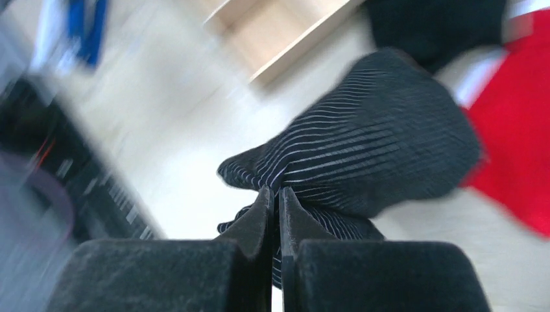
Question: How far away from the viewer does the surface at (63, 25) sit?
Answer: 43 cm or so.

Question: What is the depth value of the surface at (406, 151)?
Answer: That's 17 cm.

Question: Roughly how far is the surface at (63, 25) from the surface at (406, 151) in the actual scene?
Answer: About 53 cm, straight-line.

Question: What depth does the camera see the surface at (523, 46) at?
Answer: The surface at (523, 46) sits about 36 cm away.

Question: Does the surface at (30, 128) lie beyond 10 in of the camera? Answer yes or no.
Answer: Yes.

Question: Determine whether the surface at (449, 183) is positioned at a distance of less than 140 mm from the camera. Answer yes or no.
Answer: No.

